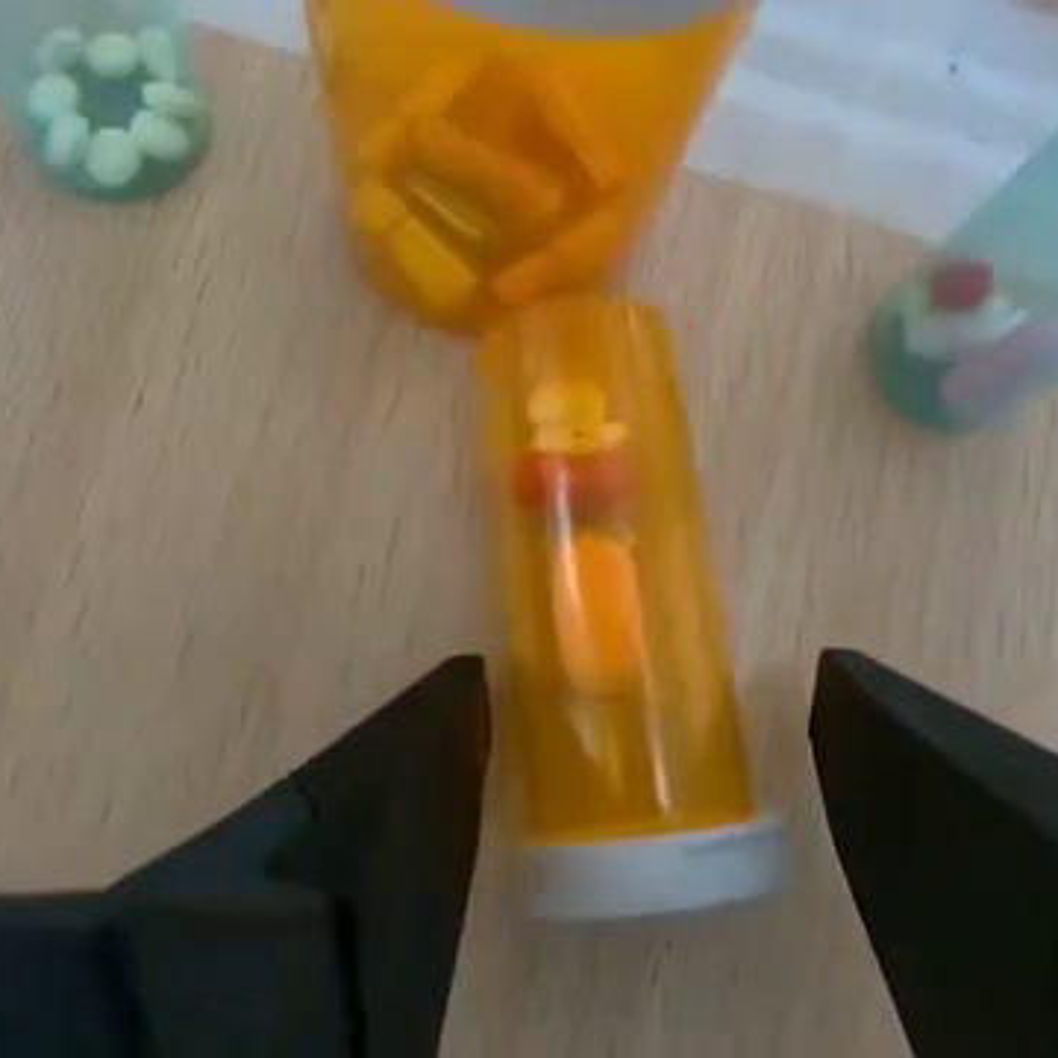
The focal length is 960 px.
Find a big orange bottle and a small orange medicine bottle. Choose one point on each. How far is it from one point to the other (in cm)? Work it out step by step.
Big orange bottle: at (551, 192), depth ≈ 8.7 cm
Small orange medicine bottle: at (648, 833), depth ≈ 9.3 cm
Offset across the image ≈ 6.1 cm
Depth offset = 9.3 - 8.7 = 0.6 cm
Total distance = sqrt(offset across the image^2 + depth offset^2) = sqrt(6.1^2 + 0.6^2) = 6.1 cm
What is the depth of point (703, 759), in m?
0.097
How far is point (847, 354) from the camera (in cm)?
12.5
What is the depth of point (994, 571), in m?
0.122
